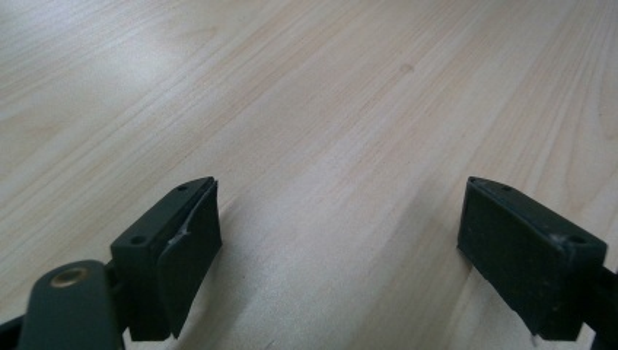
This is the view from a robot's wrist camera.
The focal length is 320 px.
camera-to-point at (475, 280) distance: 0.099 metres
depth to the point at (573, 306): 0.061 metres
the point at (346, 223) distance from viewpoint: 0.108 metres
